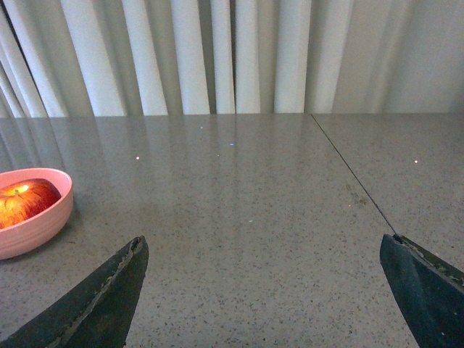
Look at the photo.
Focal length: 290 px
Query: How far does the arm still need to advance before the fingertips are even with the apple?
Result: 17 cm
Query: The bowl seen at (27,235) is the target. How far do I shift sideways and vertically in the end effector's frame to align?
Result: 21 cm left, 12 cm down
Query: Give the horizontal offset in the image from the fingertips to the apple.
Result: 23 cm left
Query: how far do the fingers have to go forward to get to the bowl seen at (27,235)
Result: 14 cm
